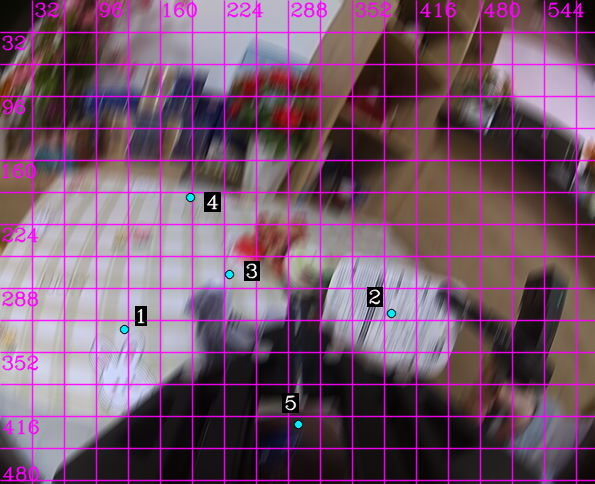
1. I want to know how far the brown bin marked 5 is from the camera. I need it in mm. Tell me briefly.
About 421 millimetres.
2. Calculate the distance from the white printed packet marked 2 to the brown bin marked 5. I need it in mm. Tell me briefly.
I get 401 millimetres.
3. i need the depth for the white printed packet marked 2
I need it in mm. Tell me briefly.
Close to 239 millimetres.
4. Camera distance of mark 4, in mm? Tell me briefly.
It's roughly 519 millimetres from the lens.
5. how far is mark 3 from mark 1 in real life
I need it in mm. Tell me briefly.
It's about 202 millimetres.
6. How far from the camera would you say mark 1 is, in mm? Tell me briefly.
Roughly 218 millimetres from the viewpoint.
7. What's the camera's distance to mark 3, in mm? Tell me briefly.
381 millimetres, roughly.
